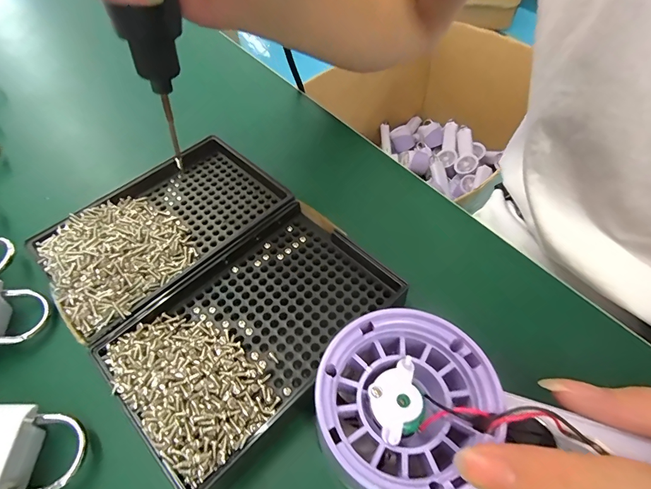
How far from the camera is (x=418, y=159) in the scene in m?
1.08

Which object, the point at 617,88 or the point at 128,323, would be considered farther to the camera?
the point at 617,88

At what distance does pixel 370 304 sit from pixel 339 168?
198 mm

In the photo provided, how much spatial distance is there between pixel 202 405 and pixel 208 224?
0.11 meters

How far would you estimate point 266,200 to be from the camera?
9.48 inches

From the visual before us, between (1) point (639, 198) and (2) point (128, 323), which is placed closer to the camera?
(2) point (128, 323)

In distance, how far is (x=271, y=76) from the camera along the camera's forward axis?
33.8 centimetres

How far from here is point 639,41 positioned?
0.18 meters

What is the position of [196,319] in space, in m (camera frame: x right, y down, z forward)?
(-0.067, 0.039, 0.190)

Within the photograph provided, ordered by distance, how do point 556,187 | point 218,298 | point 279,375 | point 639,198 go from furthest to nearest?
point 556,187
point 639,198
point 218,298
point 279,375

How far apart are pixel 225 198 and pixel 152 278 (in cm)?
7.3

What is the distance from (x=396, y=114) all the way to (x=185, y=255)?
1119 mm

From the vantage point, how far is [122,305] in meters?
0.18

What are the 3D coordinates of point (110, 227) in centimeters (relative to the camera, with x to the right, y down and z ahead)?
(-12.4, -0.9, 21.3)

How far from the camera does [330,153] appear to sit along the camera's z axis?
0.36 metres

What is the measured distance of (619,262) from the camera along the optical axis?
0.26 meters

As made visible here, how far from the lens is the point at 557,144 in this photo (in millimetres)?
246

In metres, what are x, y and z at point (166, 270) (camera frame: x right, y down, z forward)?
(-0.087, 0.014, 0.200)

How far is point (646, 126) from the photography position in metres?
0.20

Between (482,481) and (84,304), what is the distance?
0.19 metres

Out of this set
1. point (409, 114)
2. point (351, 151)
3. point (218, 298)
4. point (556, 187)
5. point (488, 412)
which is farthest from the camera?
point (409, 114)

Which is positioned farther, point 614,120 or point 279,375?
point 614,120

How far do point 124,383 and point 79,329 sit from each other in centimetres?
4.3
